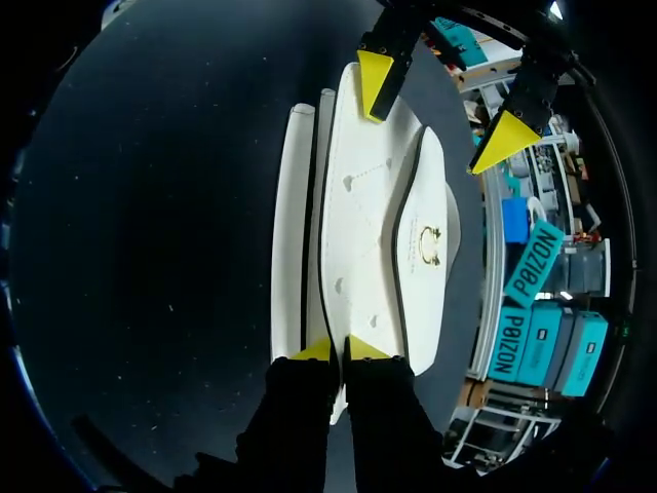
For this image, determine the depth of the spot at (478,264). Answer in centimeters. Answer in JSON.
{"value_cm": 39}
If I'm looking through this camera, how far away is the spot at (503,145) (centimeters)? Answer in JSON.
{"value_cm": 7}
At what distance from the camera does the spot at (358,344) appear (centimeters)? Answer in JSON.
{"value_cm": 10}
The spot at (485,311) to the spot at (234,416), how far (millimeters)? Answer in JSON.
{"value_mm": 947}
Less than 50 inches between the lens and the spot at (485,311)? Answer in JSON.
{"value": true}
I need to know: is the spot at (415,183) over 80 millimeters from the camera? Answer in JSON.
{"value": true}
